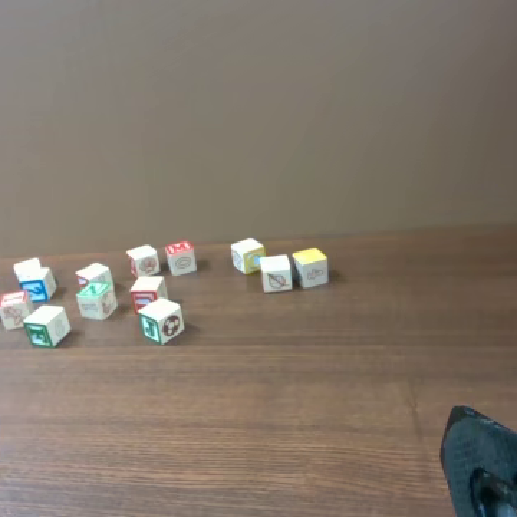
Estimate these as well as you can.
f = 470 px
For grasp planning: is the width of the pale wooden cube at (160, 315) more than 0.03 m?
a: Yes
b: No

a

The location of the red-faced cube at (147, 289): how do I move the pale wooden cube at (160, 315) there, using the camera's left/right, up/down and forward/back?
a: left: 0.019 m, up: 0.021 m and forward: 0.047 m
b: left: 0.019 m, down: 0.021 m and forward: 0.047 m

a

